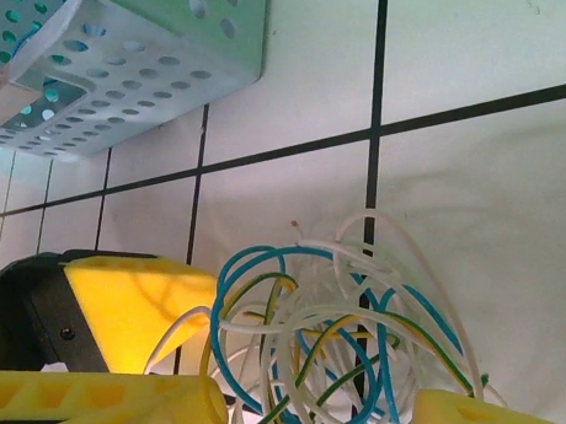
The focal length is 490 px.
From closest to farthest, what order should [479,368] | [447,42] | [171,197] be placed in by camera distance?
1. [479,368]
2. [447,42]
3. [171,197]

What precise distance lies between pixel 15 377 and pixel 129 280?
0.08m

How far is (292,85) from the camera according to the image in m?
0.20

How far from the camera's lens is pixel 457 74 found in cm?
15.0

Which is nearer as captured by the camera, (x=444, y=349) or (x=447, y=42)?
(x=444, y=349)

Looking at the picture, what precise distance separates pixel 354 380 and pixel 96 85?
163mm

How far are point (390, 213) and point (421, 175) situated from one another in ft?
0.05

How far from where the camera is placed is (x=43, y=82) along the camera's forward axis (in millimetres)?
206

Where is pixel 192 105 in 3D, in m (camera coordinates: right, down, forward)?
(-0.043, -0.051, 0.236)

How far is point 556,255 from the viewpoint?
120 mm

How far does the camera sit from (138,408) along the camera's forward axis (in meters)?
0.08

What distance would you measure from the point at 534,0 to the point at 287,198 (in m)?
0.10

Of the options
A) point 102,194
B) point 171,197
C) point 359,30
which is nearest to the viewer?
point 359,30

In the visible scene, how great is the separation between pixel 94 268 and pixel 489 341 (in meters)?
0.14

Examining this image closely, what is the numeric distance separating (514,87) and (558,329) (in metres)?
0.07

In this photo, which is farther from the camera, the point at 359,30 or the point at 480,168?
the point at 359,30

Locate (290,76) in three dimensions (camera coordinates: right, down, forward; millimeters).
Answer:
(3, -55, 203)

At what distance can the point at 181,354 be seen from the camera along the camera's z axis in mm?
216

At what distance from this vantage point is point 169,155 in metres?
0.26

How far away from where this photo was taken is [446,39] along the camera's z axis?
6.12 inches

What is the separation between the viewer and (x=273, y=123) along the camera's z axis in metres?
0.20

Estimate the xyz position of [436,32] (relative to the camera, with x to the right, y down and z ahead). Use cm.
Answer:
(4.9, -5.7, 15.8)

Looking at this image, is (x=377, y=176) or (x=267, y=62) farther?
(x=267, y=62)
